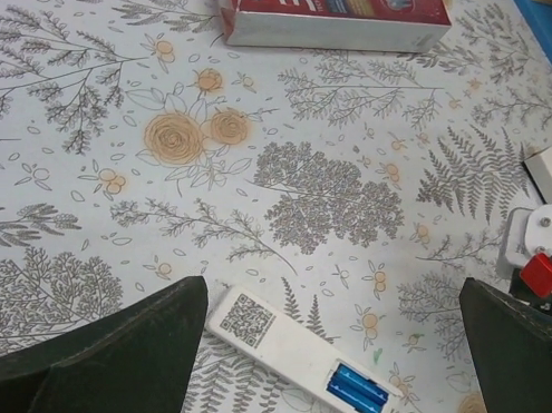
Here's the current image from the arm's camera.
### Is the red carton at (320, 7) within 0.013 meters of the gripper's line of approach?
no

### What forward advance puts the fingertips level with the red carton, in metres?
0.273 meters

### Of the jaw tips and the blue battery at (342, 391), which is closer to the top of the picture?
the jaw tips

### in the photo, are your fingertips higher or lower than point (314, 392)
higher

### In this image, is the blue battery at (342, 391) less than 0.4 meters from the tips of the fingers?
yes

